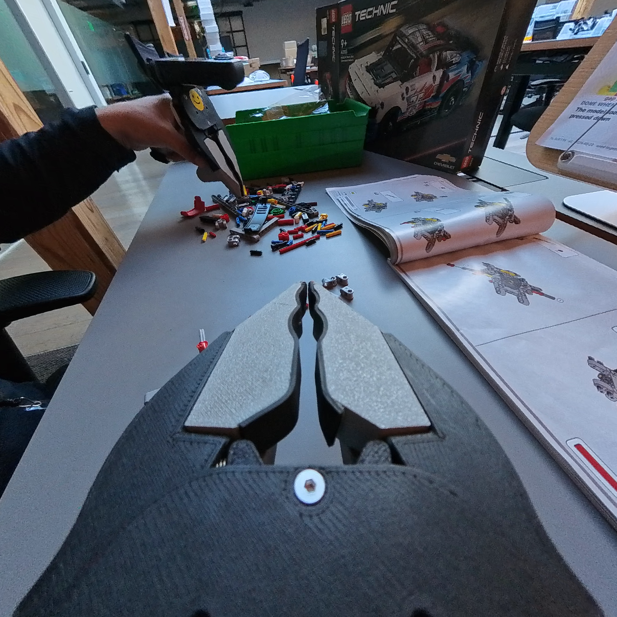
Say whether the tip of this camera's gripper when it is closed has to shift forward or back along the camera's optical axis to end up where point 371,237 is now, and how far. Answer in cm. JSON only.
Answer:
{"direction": "forward", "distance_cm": 19.7}

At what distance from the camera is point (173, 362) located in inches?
8.88

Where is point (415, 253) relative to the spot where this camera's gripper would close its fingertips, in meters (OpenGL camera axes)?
(0.116, 0.045, -0.127)

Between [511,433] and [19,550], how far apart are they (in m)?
0.290

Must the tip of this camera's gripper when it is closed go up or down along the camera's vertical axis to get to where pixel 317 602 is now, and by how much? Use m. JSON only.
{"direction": "down", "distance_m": 0.056}

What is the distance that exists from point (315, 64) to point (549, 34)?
3232 mm

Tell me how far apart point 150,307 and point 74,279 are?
0.615 feet

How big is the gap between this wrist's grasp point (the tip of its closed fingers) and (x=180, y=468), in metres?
0.112

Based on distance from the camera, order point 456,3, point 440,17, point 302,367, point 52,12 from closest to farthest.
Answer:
point 302,367 → point 456,3 → point 440,17 → point 52,12

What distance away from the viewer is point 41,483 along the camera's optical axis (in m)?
0.164

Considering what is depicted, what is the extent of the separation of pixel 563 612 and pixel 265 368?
0.233 feet

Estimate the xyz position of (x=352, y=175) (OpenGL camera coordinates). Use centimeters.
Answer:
(9.0, 27.3, -53.3)

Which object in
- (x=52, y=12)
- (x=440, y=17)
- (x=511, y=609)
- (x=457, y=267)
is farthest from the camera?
(x=52, y=12)

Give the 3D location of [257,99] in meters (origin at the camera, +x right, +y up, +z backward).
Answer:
(-0.229, 0.940, -1.163)

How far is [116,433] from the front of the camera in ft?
0.603

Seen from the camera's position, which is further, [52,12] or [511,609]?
[52,12]

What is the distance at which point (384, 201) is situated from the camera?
0.419 m

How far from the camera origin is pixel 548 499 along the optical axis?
138 millimetres

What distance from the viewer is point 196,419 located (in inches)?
2.59

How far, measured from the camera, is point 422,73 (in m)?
0.469

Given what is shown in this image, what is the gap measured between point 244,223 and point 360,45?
1.629 ft

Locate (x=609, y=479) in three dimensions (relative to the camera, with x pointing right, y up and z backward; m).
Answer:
(0.160, -0.091, -0.138)

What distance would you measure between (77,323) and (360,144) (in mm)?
1588

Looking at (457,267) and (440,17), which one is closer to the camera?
(457,267)

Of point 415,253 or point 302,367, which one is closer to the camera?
point 302,367

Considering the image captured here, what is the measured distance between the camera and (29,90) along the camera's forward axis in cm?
299.1

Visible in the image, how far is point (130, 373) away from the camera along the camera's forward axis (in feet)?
0.722
